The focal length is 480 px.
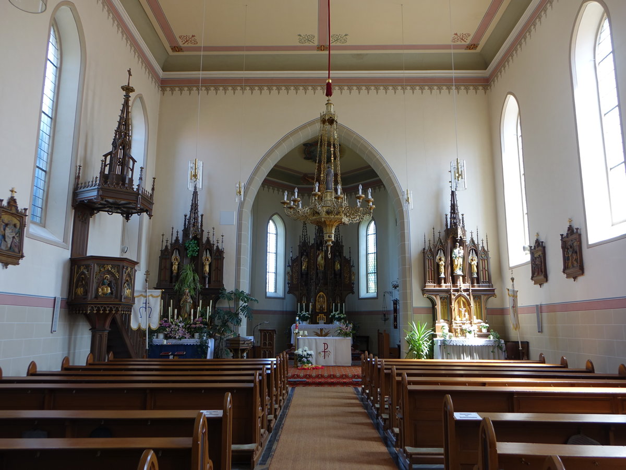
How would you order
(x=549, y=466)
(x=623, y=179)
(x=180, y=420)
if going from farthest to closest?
(x=623, y=179) > (x=180, y=420) > (x=549, y=466)

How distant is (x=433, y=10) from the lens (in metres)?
12.5

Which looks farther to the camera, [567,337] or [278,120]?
[278,120]

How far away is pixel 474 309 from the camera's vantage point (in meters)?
13.1

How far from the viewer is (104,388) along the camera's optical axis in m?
4.72

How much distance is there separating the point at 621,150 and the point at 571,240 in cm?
188

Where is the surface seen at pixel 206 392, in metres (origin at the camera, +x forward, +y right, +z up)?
(4.87, -1.08, -1.61)

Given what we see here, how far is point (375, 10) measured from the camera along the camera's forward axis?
12.5 meters

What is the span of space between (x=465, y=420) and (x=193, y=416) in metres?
1.99

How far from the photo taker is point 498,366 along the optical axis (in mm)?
7656

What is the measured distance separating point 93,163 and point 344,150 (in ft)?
36.8

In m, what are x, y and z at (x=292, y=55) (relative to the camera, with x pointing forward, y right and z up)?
(14.47, -0.61, 5.44)

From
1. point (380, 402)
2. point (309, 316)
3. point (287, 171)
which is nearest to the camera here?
point (380, 402)

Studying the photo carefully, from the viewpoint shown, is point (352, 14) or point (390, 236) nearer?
point (352, 14)

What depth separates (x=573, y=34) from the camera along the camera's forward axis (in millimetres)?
9680

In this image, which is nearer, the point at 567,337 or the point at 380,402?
the point at 380,402

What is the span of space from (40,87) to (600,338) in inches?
424

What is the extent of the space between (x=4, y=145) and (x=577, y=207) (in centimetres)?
1013

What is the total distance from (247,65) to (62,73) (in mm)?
6358

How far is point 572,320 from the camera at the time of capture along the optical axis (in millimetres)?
9594

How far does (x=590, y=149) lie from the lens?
9328mm

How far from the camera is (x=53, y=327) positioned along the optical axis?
8406 millimetres

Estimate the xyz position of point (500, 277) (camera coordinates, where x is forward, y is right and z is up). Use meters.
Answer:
(13.53, 5.31, -1.19)
